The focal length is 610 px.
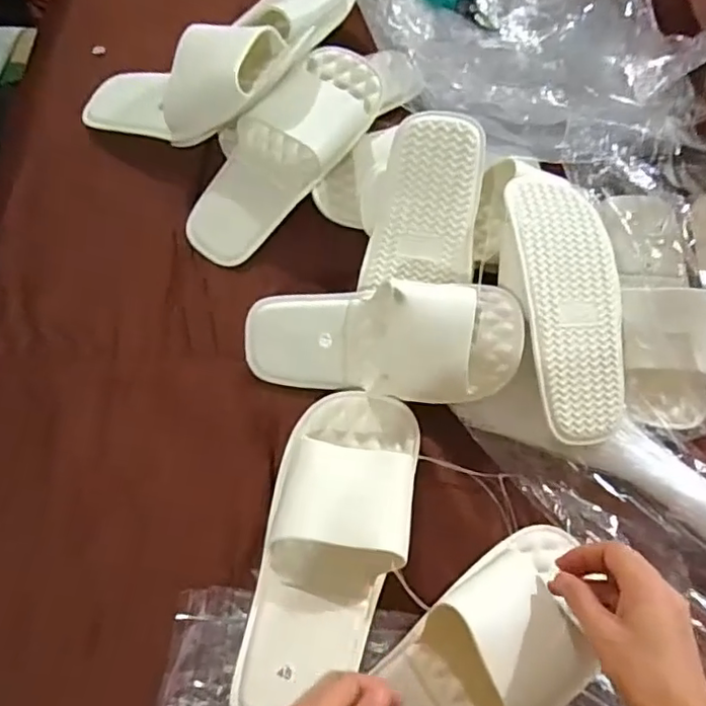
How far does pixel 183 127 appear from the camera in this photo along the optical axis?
60.2 cm

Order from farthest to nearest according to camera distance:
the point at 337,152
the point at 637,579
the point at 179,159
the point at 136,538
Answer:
the point at 179,159
the point at 337,152
the point at 136,538
the point at 637,579

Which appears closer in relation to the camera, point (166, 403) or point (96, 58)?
point (166, 403)

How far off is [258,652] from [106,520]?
0.170 meters

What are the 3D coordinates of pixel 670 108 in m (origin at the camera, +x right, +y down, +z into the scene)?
(0.332, -0.255, 0.644)

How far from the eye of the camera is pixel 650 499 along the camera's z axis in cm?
50.6

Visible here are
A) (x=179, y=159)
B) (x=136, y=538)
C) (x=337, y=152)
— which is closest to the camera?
(x=136, y=538)

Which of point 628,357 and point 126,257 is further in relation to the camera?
point 126,257

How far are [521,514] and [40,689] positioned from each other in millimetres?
401

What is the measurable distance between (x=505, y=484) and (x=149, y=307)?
37.0 cm

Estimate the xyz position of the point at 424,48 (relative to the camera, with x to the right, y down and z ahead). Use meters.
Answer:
(0.078, -0.333, 0.673)

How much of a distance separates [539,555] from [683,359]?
0.682 feet

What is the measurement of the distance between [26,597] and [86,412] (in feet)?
0.508

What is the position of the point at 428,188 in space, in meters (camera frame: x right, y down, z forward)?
(0.066, -0.143, 0.535)

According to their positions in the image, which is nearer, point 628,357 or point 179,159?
point 628,357

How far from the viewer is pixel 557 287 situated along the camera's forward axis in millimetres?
511

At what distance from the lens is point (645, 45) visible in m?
0.667

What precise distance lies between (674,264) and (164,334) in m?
0.470

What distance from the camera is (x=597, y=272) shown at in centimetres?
52.4

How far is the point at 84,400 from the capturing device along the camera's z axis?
21.41 inches

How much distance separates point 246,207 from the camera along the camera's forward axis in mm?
586

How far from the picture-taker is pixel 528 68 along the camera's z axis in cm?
67.8

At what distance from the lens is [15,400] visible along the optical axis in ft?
1.782
